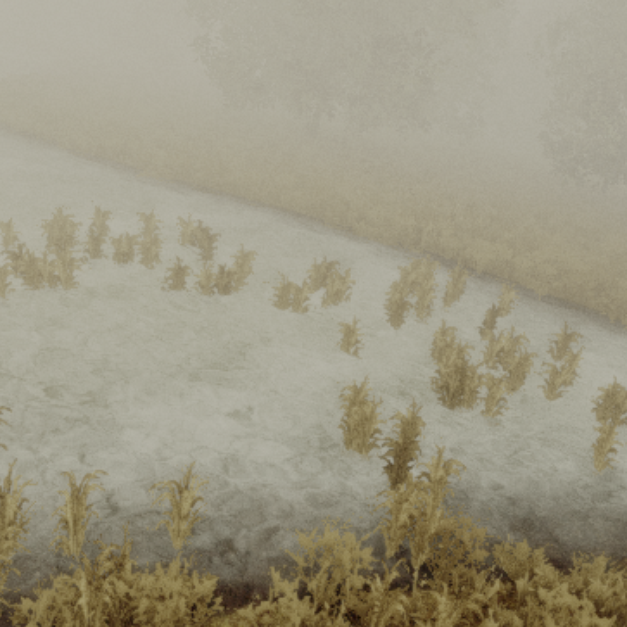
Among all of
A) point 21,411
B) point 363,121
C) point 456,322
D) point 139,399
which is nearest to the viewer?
point 21,411

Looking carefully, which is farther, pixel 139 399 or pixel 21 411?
pixel 139 399

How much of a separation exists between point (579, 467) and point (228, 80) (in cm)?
2574

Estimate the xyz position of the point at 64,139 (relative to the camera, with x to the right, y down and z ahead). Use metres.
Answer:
(-7.61, -5.39, 17.91)

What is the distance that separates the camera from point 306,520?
17.0ft

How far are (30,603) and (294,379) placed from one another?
462 cm

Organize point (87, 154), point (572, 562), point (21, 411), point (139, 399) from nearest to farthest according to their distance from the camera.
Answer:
point (572, 562)
point (21, 411)
point (139, 399)
point (87, 154)

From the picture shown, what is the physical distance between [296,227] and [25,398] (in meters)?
9.10

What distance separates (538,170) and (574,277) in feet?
88.3

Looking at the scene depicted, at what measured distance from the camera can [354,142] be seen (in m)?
30.7

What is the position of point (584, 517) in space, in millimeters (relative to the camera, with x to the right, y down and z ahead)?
(2976, 2229, 5778)

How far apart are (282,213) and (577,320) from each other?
26.7ft

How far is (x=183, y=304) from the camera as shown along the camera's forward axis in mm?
9567

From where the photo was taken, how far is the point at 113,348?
7.88 meters

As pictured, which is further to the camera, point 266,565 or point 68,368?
point 68,368

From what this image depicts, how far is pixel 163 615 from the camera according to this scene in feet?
10.9

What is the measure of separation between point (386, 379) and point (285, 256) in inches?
201

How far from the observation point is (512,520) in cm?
556

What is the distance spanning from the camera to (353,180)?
1973cm

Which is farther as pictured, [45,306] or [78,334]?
[45,306]

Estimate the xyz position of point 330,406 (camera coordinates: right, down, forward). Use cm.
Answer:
(25, 123, 726)

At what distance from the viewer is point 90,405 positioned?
6.55 metres

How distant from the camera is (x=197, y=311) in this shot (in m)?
9.41
